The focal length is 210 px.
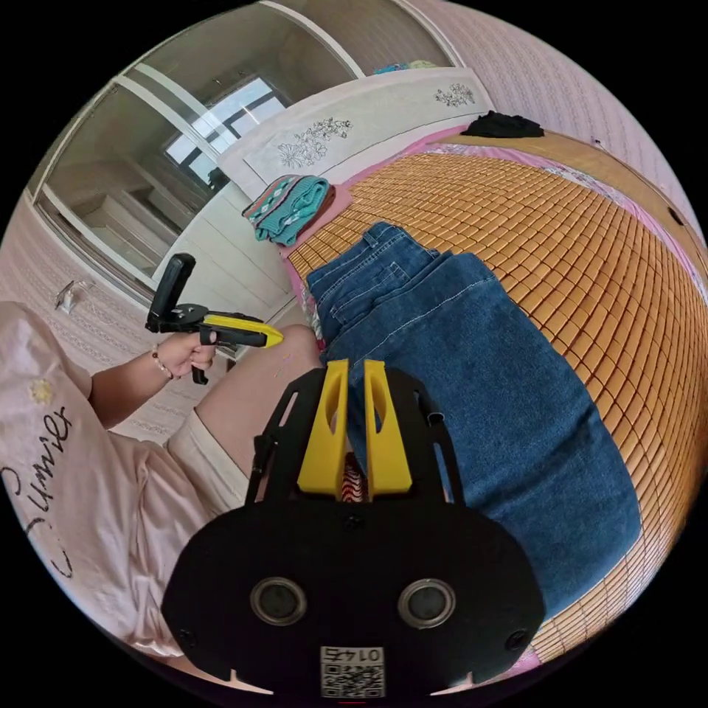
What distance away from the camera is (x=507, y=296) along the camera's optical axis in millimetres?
214

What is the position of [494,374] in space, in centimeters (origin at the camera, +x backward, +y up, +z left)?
(-18.5, -1.2, -14.3)

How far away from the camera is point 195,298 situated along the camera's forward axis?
1.092m

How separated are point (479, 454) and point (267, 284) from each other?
56.05 inches

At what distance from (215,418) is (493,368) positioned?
1.320 ft

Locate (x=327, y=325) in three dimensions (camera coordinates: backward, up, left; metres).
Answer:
(-0.322, 0.058, 0.044)

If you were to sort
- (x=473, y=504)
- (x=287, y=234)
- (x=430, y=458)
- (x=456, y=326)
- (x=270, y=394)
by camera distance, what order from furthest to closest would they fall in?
(x=287, y=234), (x=270, y=394), (x=456, y=326), (x=473, y=504), (x=430, y=458)

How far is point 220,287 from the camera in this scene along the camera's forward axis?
1.128 metres

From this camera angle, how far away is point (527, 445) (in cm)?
14.3

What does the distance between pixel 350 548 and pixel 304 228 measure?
0.715m

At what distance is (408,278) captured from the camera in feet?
0.937

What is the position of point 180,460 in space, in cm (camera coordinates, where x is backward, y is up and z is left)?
(-24.4, -16.1, 28.7)

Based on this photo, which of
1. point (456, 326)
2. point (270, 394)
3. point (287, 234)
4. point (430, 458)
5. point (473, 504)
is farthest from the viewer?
point (287, 234)

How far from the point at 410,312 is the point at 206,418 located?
1.199 feet

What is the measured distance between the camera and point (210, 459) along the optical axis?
257 millimetres

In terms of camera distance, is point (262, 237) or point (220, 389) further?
point (262, 237)

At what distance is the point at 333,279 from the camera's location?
345 millimetres

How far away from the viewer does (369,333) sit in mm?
270

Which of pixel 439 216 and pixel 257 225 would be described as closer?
pixel 439 216

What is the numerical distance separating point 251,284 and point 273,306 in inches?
9.12

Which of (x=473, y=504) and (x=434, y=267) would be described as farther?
(x=434, y=267)

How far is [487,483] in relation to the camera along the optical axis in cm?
14.9

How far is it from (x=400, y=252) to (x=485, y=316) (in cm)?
16.6
